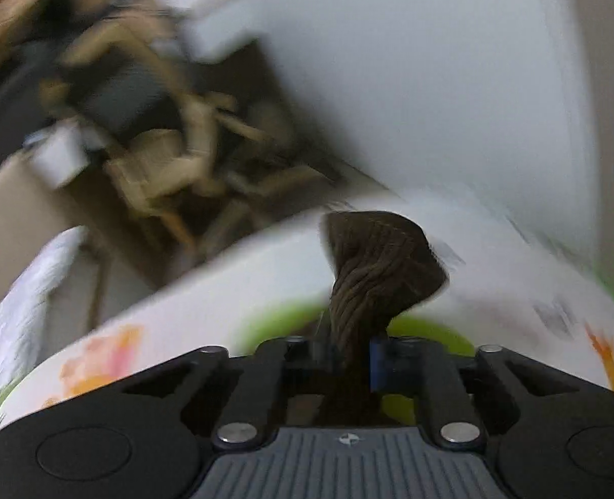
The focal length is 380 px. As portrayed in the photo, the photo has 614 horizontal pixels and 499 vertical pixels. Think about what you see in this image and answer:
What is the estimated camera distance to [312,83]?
1.077 meters

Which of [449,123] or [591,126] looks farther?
[449,123]

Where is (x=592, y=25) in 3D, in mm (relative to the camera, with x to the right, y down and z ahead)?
(254, -205, 227)

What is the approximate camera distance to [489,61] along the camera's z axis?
38.9 centimetres

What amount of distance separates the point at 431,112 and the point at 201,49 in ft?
2.909

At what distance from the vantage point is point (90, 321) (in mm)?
946

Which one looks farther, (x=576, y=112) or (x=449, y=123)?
(x=449, y=123)

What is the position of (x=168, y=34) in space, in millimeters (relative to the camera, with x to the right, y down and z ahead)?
(-344, -501, 757)

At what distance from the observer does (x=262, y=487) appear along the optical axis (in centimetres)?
4.7

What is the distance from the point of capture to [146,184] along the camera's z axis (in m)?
1.043

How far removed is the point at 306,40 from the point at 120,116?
0.649 metres

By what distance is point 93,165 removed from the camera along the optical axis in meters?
1.083

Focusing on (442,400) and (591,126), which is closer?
(442,400)

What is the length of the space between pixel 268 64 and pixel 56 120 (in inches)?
35.29

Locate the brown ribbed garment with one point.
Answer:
(378, 267)

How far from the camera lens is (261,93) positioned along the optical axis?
1.345 meters

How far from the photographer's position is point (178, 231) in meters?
1.497

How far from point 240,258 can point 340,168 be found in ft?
3.798
